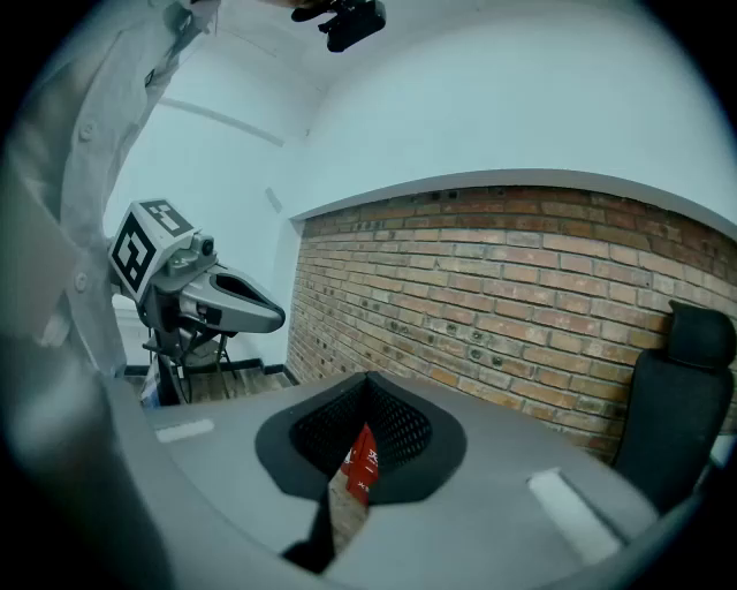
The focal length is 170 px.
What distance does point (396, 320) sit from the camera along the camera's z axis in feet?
2.475

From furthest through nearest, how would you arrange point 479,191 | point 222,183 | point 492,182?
point 222,183
point 479,191
point 492,182

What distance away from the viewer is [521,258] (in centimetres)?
44.9

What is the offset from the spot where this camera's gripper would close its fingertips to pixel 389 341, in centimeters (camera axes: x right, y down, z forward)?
(9.7, 18.2, 66.3)

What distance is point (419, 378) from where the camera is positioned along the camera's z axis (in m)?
0.655

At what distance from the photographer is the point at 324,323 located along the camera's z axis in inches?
44.11

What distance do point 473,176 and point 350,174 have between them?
61.4 cm

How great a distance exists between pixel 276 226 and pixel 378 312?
3.819ft

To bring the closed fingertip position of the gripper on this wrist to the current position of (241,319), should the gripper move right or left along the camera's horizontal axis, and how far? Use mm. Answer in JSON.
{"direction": "left", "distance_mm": 117}

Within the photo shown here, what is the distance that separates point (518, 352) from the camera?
435 millimetres

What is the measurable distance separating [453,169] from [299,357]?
1549mm

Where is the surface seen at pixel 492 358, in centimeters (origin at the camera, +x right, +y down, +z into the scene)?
(40.9, 23.1, 48.8)

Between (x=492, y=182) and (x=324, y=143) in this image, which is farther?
(x=324, y=143)

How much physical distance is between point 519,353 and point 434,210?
0.616 meters

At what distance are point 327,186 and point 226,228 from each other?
0.897 metres

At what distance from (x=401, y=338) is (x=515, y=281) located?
488mm

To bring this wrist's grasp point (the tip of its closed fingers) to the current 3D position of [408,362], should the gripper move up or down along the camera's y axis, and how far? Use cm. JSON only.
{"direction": "down", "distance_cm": 25.5}

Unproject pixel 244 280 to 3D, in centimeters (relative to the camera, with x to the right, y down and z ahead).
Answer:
(-15.5, -1.2, 18.7)

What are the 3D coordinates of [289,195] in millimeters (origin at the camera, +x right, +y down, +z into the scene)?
(-705, -831, 1330)

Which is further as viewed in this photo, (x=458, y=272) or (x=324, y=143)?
(x=324, y=143)

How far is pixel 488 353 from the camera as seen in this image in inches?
19.61

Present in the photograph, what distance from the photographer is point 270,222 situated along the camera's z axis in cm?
128.2

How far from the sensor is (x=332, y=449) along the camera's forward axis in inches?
2.85

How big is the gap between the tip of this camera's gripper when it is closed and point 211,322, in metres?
0.147

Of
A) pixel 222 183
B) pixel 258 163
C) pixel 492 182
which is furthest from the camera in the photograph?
pixel 258 163

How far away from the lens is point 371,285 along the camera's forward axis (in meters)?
0.868

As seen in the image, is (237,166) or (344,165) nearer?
(344,165)
